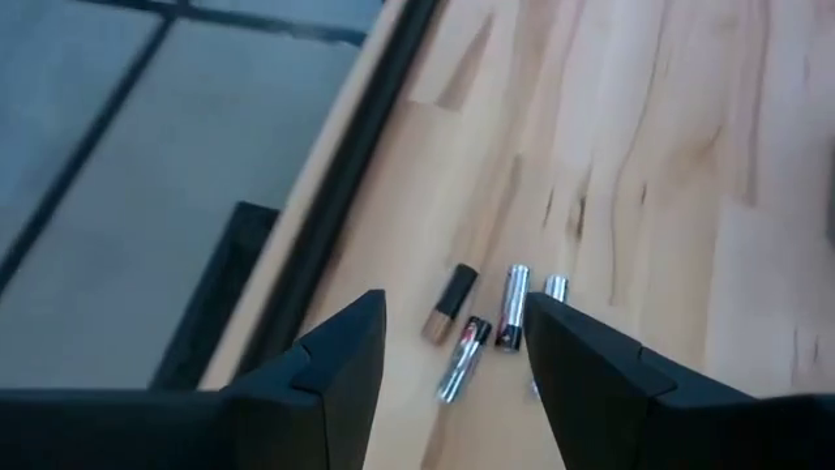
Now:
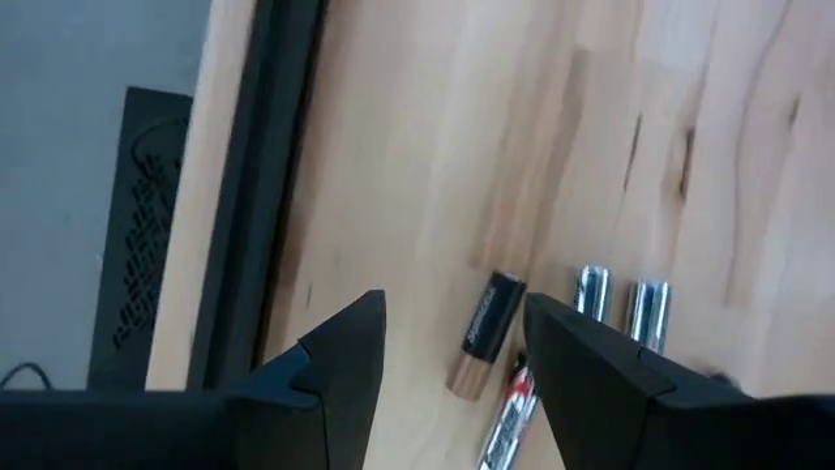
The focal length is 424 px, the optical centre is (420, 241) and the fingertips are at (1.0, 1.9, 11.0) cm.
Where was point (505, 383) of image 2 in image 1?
[460, 336]
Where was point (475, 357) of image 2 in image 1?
[441, 313]
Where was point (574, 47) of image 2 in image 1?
[515, 154]
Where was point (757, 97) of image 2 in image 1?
[621, 182]
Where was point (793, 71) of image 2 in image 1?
[642, 171]
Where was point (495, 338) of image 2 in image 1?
[455, 301]
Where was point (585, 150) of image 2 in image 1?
[520, 204]
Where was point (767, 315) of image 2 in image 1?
[640, 309]
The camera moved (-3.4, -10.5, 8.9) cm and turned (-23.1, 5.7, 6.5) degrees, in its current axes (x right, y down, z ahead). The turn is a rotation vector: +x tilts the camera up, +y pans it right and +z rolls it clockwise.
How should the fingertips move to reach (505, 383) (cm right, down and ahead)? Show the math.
Same point in image 1: (460, 336)
Lens distortion: small
Without the rotation = (460, 336) rotated by (23.1, -5.7, -6.5) degrees = (418, 160)
Parallax in y = 160 - 383 = -223 px
Pixels from centre = 160 - 241 = -81 px
Depth = (focal length * move down - pixels from centre * move ahead) / parallax = (424 * (-10.5) - (-81) * 8.9) / (-223) = (-4452 - (-720.9)) / (-223) = -3731.1 / (-223) = 16.7 cm
Right of the camera = (x - centre x) * depth / focal length = (505 - 420) * 16.7 / 424 = 3.3 cm
Down from the camera = (y - centre y) * depth / focal length = (383 - 241) * 16.7 / 424 = 5.6 cm
Offset = (right, down, depth) - fingertips = (3.3, 5.6, 16.7) - (1.0, 1.9, 11.0) = (2.3, 3.7, 5.7) cm
Is that point where the fingertips would close? no
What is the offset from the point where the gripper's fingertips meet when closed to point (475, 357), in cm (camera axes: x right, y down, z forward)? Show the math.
Same point in image 1: (441, 313)
Lens distortion: small
Without the rotation = (441, 313) rotated by (23.1, -5.7, -6.5) degrees = (396, 139)
Parallax in y = 139 - 357 = -218 px
Pixels from centre = 139 - 241 = -102 px
Depth = (focal length * move down - pixels from centre * move ahead) / parallax = (424 * (-10.5) - (-102) * 8.9) / (-218) = (-4452 - (-907.8)) / (-218) = -3544.2 / (-218) = 16.3 cm
Right of the camera = (x - centre x) * depth / focal length = (475 - 420) * 16.3 / 424 = 2.1 cm
Down from the camera = (y - centre y) * depth / focal length = (357 - 241) * 16.3 / 424 = 4.5 cm
Offset = (right, down, depth) - fingertips = (2.1, 4.5, 16.3) - (1.0, 1.9, 11.0) = (1.1, 2.6, 5.3) cm
Is that point where the fingertips would close? no
